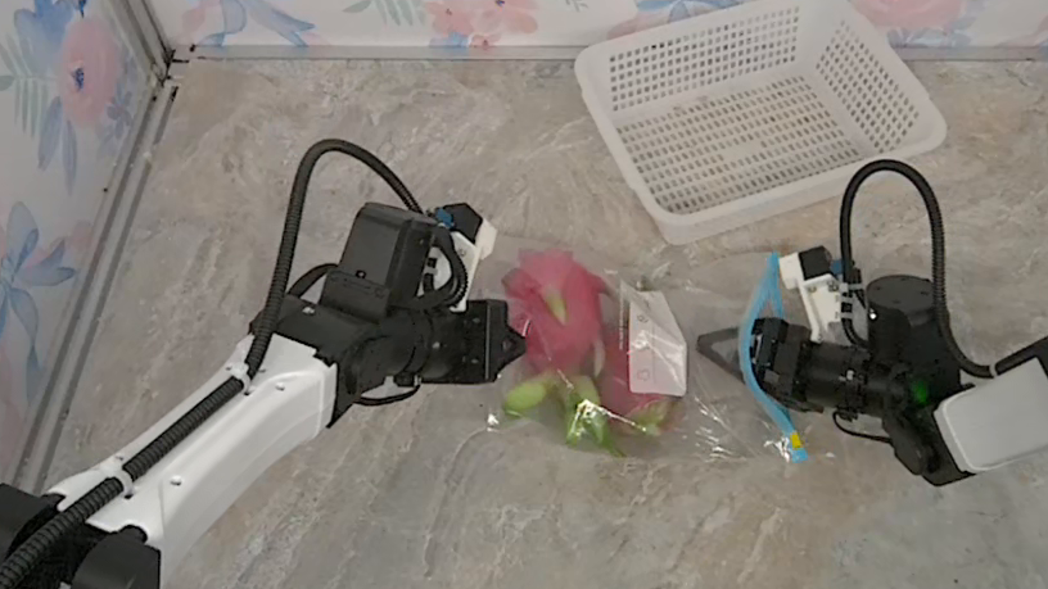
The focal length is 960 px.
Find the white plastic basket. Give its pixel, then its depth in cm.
(740, 118), 115.6 cm
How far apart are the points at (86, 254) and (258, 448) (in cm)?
66.5
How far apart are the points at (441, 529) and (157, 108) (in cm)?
66.3
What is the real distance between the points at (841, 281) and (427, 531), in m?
0.439
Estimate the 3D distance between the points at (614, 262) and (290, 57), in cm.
50.7
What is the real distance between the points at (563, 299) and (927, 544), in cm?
39.0
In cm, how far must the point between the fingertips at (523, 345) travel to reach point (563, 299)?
5.9
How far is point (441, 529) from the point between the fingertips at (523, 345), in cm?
18.0
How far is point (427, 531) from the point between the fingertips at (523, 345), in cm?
18.7
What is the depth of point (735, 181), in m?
1.090
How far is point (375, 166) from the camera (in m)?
0.772
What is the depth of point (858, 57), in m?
1.119
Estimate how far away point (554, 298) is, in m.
0.877
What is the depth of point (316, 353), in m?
0.604
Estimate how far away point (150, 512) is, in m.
0.459
